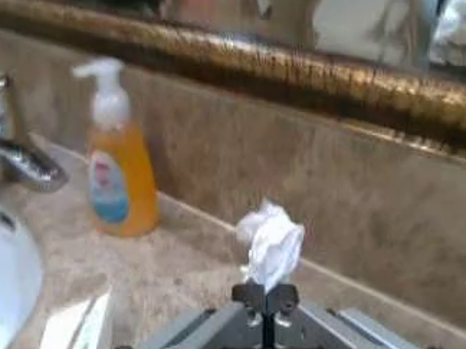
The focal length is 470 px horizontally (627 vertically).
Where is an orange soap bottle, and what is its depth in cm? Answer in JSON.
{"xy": [121, 177], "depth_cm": 53.7}
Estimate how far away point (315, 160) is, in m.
0.475
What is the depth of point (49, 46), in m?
0.682
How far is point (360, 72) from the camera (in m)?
0.412
